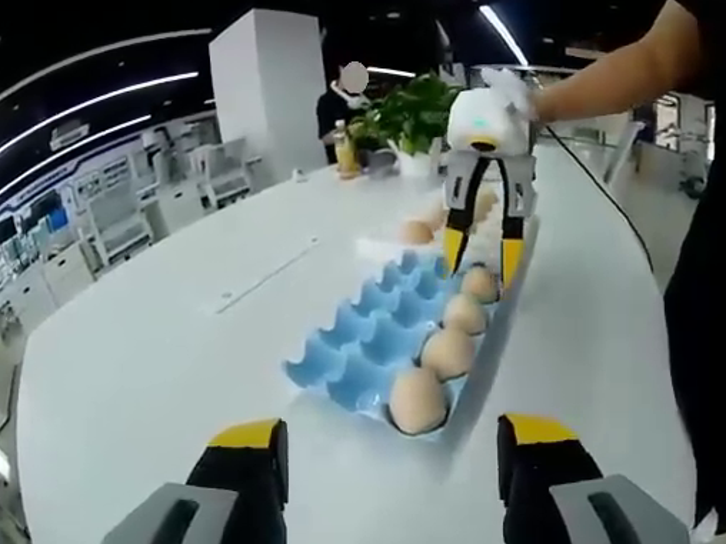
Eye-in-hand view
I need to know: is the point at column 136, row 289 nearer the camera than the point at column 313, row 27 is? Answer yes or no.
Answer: yes
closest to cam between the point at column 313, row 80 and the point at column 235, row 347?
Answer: the point at column 235, row 347
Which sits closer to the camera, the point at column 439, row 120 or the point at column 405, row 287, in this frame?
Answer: the point at column 405, row 287
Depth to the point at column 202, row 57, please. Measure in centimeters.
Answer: roughly 347.1 cm
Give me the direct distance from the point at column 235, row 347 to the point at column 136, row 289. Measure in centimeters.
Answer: roughly 40.3 cm
